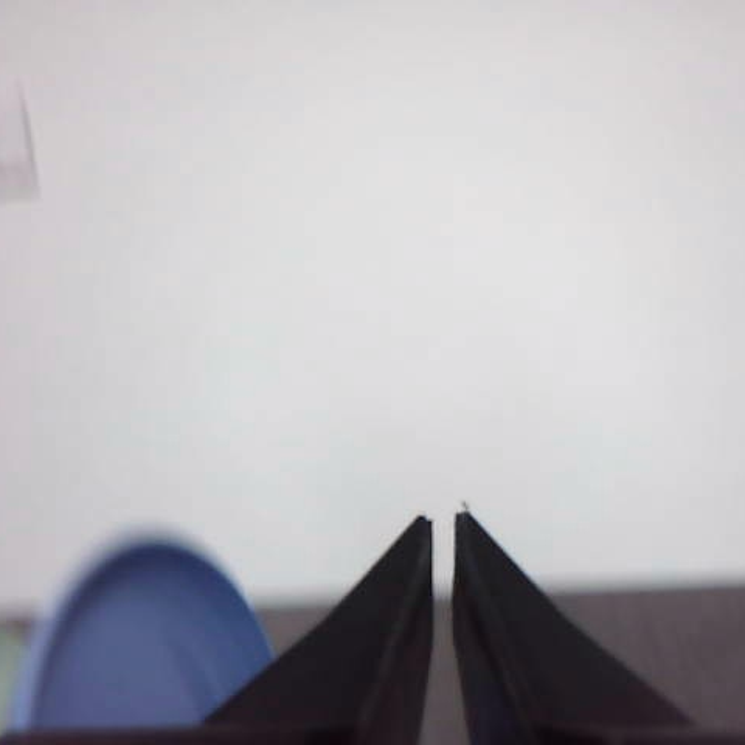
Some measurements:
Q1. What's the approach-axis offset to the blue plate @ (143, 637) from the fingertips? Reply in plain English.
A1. The forward offset of the blue plate @ (143, 637) from the gripper's fingertips along the gripper's pointing direction is 0.195 meters.

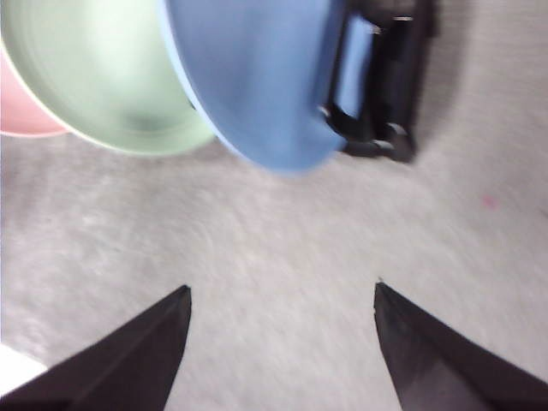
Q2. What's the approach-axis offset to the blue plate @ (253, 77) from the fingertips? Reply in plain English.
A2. The forward offset of the blue plate @ (253, 77) from the gripper's fingertips along the gripper's pointing direction is 0.151 meters.

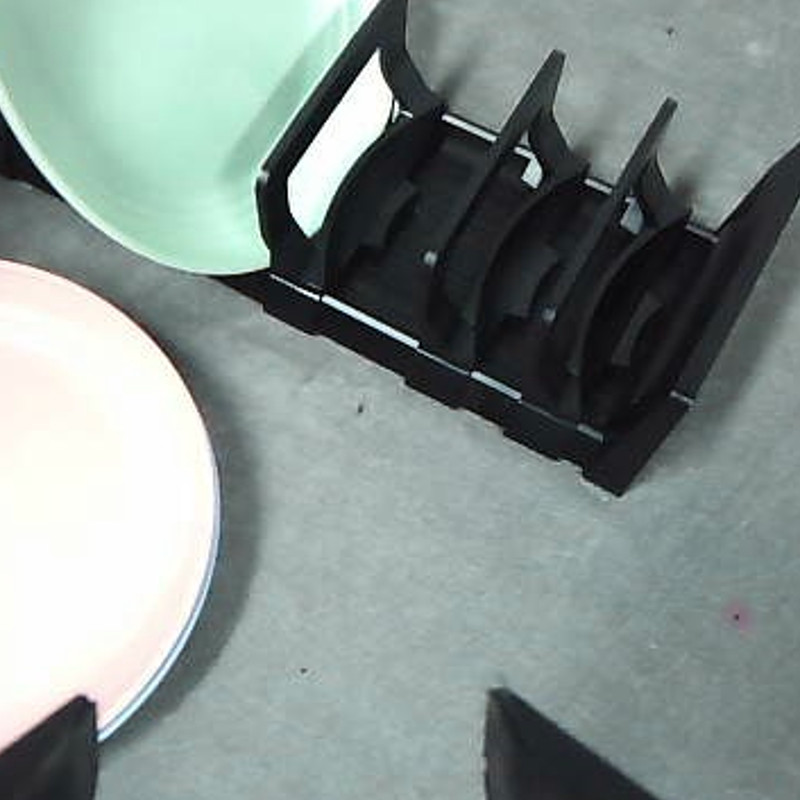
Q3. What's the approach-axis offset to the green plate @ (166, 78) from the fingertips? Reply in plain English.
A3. The forward offset of the green plate @ (166, 78) from the gripper's fingertips along the gripper's pointing direction is 0.311 meters.

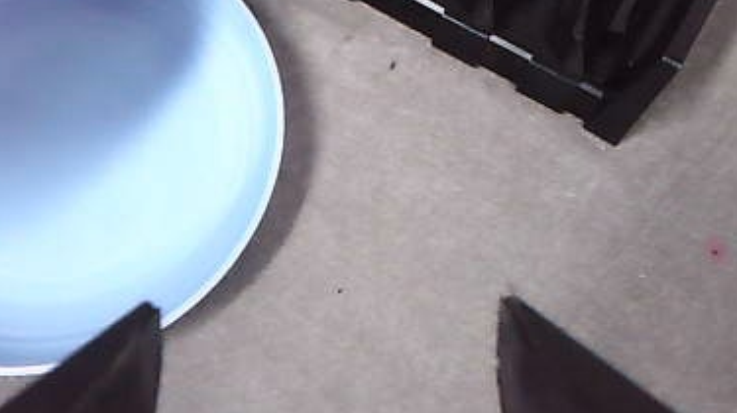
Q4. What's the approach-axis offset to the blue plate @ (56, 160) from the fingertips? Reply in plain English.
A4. The forward offset of the blue plate @ (56, 160) from the gripper's fingertips along the gripper's pointing direction is 0.247 meters.

